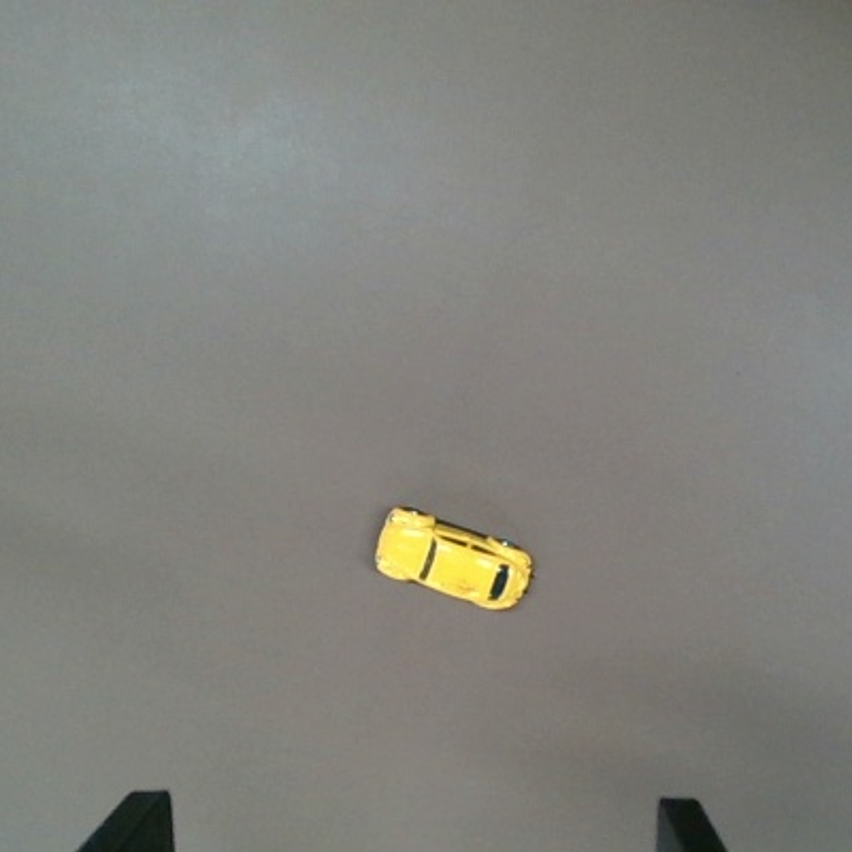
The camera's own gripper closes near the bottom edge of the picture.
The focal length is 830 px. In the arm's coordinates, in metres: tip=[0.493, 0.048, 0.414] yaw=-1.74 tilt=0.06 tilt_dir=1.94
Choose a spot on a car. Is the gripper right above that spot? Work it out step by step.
Car: at (431, 552)
Where the gripper would land: (484, 513)
Offset right in the picture ≈ -0.035 m
Offset up in the picture ≈ -0.021 m
Picture right, in the arm's axes = (cos(yaw), sin(yaw)) = (cos(-1.74), sin(-1.74)) = (-0.168, -0.986)
Picture up, in the arm's axes = (-sin(yaw), cos(yaw)) = (0.986, -0.168)
Move = offset right * picture right + offset up * picture up = -0.035 * (-0.168, -0.986) + (-0.021) * (0.986, -0.168) = (-0.015, 0.038) m
Goal = tip + move = (0.493, 0.048) + (-0.015, 0.038) = (0.478, 0.086) m
Length of the move = sqrt((-0.015)^2 + 0.038^2) = 0.041 m
Lined up (within 0.02 m)? 0.041 >= 0.02, so no
